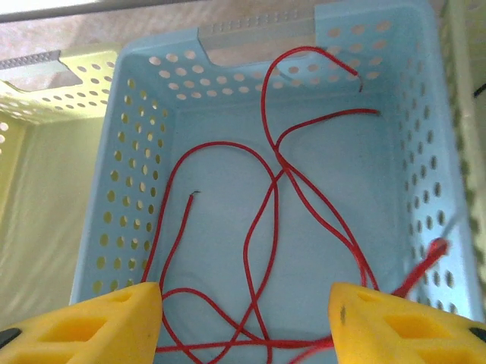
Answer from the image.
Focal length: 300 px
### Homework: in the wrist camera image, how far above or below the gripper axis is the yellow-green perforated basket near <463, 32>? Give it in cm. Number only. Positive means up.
+7.7

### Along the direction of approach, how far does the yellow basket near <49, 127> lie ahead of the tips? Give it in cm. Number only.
26.8

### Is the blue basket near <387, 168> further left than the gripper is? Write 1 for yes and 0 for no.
0

